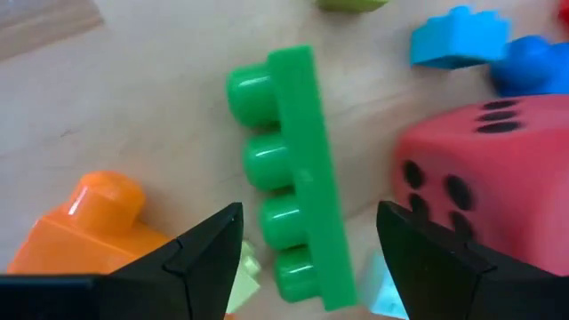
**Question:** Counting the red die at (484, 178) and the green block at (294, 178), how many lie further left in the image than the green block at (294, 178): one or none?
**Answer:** none

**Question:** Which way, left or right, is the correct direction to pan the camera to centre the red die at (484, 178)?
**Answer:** right

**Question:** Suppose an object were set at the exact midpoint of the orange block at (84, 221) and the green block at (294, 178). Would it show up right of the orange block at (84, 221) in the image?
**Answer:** yes

